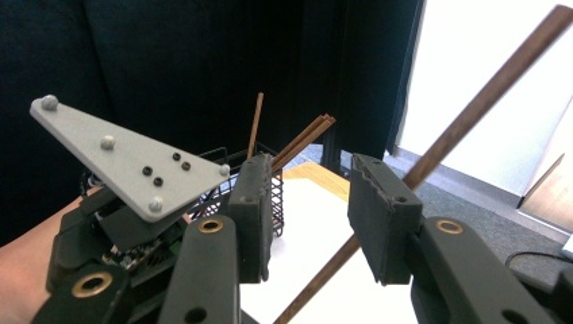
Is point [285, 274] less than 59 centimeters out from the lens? Yes.
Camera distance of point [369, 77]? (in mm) Point [369, 77] sits about 1392 millimeters away.
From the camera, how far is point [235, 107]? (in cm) About 132.7 centimeters.
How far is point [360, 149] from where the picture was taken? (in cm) 159.0 centimeters or so.
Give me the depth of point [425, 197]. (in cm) 163.0 centimeters.
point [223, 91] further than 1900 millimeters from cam No.
